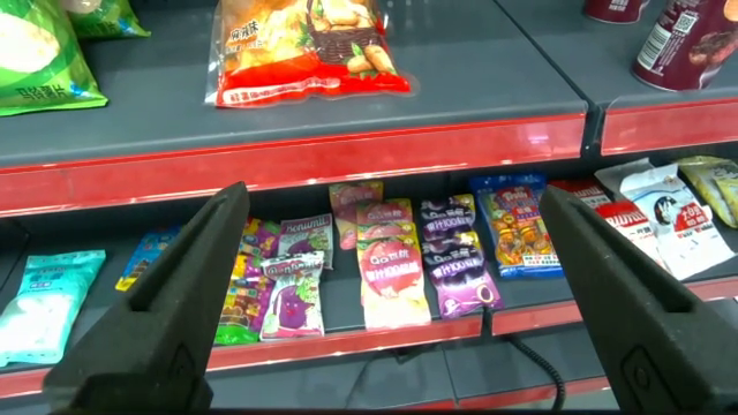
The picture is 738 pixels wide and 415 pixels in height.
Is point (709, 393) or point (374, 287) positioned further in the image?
point (374, 287)

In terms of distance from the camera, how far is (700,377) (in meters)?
0.065

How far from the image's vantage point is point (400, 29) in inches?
17.17

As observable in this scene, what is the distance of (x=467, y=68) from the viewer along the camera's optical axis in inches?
14.83

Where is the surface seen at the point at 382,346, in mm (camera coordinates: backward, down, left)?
(-648, 232, -23)

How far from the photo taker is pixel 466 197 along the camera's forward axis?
0.774m

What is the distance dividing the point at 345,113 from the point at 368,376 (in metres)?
0.795

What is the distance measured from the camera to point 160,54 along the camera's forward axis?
1.350 feet

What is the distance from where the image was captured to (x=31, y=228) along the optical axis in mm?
763

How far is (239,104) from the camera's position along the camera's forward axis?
0.335 m

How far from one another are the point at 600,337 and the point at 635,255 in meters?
0.023

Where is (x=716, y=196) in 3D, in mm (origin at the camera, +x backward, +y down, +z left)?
(-790, -32, -733)

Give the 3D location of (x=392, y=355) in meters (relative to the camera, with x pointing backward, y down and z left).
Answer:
(-0.967, 0.371, -0.060)

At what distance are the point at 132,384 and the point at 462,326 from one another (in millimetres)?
643

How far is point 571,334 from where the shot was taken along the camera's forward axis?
1.009 meters

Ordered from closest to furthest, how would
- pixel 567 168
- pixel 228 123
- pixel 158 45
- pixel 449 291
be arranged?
pixel 228 123 < pixel 158 45 < pixel 449 291 < pixel 567 168

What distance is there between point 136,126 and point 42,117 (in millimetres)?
100

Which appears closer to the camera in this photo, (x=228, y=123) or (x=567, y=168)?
(x=228, y=123)

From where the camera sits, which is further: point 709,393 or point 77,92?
point 77,92

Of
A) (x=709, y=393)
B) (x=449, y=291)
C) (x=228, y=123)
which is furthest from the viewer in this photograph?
(x=449, y=291)

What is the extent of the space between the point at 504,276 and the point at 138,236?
709 millimetres

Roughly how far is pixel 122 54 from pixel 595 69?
1.649 ft

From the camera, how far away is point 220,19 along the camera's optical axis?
0.341 m
